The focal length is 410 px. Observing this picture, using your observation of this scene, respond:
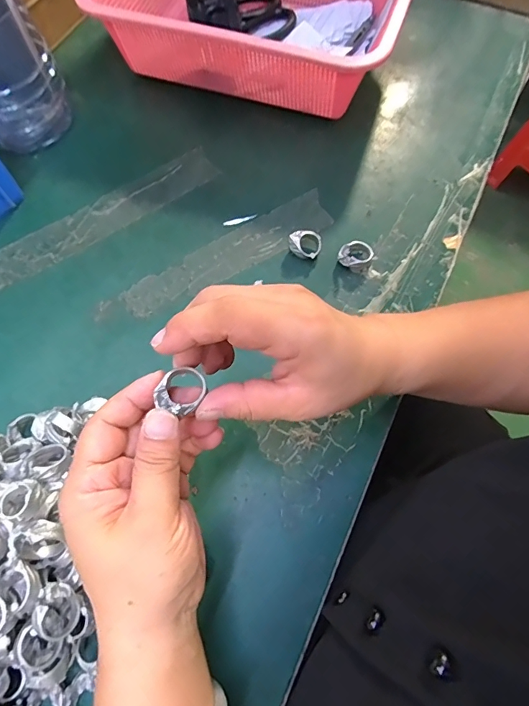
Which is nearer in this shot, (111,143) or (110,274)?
(110,274)

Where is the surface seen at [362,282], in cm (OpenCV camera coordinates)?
(8.6, -6.2, 36.1)

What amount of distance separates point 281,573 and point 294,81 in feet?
1.382

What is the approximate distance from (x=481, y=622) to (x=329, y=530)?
13.1 centimetres

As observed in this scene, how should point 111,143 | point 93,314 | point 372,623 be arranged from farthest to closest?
1. point 111,143
2. point 93,314
3. point 372,623

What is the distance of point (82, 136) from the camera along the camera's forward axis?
42.6 centimetres

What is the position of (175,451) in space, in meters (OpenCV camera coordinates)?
(-0.043, 0.048, 0.201)

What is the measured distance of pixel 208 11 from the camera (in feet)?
1.460

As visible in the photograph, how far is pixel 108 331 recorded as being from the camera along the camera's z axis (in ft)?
1.126

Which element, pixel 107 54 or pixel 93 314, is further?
pixel 107 54

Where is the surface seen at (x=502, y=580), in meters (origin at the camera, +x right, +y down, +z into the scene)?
(0.097, 0.093, 0.169)

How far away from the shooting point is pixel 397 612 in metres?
0.193

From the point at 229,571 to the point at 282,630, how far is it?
48 millimetres

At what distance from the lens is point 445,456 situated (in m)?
0.418

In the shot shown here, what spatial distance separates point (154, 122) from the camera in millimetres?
433

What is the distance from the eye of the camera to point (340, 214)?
1.267 ft

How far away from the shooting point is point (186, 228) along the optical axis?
38.1cm

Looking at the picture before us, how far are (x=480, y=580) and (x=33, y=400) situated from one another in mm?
314

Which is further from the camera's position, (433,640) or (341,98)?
(341,98)

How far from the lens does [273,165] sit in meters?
0.407

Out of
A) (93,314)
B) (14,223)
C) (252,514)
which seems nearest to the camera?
(252,514)

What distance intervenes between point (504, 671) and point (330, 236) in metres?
0.318

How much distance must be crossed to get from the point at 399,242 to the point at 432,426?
0.610ft
